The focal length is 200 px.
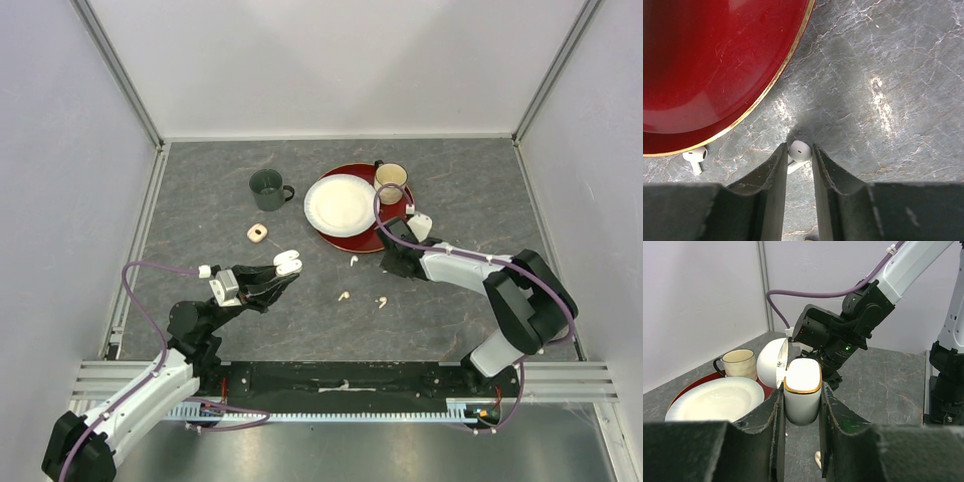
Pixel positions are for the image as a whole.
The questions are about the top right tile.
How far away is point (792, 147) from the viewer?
15.0cm

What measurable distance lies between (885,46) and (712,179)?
179mm

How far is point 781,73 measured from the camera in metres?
0.114

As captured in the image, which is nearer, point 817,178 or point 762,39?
point 817,178

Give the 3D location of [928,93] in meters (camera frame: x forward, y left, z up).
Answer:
(0.127, -0.082, 0.018)

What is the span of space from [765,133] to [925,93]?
0.118 metres

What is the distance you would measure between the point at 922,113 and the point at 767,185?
0.114 metres

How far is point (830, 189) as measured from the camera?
0.066 m

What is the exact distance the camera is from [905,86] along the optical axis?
12.9 centimetres

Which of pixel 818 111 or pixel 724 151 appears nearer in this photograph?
pixel 818 111

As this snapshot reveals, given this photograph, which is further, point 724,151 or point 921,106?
point 724,151

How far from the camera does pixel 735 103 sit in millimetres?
151

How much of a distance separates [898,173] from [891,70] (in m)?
0.076

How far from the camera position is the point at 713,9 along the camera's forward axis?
0.441ft

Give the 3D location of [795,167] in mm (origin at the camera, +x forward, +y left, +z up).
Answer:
(158, 6, -38)

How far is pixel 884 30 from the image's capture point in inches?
4.81

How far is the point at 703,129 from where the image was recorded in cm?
15.8

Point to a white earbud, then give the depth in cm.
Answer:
(800, 150), 14.8 cm
